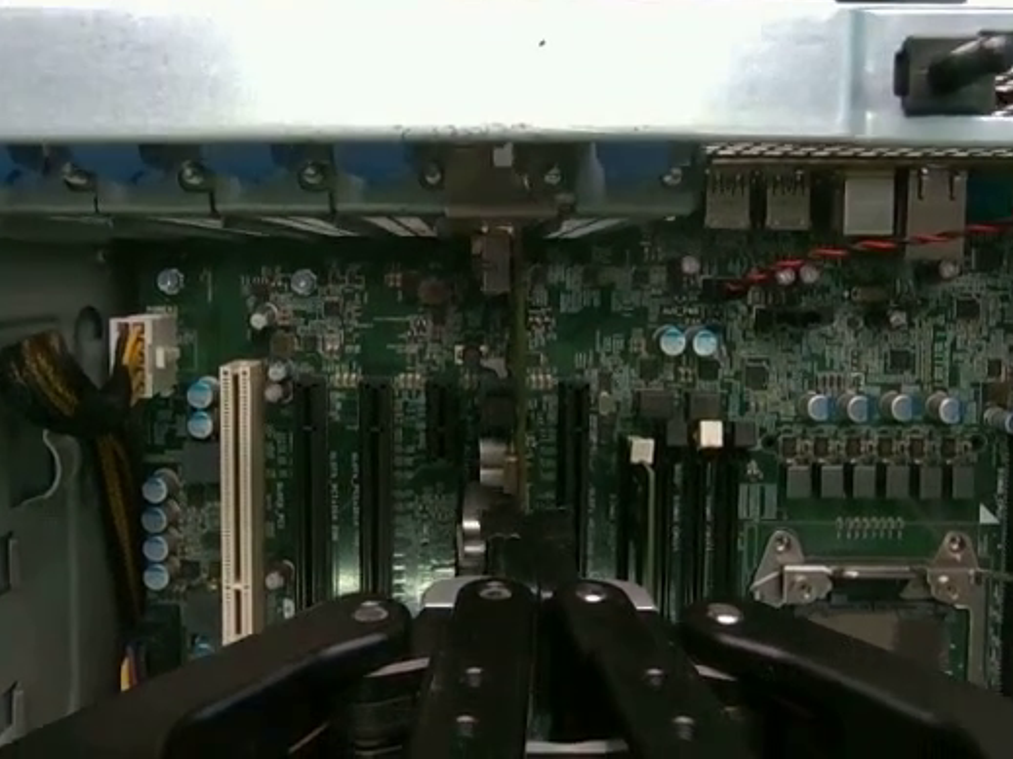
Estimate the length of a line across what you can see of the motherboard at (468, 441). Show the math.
Real size ≈ 27.5 cm
Edges: (145, 438), (1012, 447)
Apparent size = √((1012 - 145)² + (447 - 438)²) = 867 px
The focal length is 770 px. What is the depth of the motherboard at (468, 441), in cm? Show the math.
Distance = focal length · real size / apparent size = 770 · 27.5 / 867 = 24.4 cm
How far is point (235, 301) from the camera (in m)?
0.240
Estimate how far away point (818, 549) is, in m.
0.242
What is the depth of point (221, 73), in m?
0.089
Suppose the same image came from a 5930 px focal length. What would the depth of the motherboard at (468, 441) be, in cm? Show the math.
Distance = focal length · real size / apparent size = 5930 · 27.5 / 867 = 188.1 cm
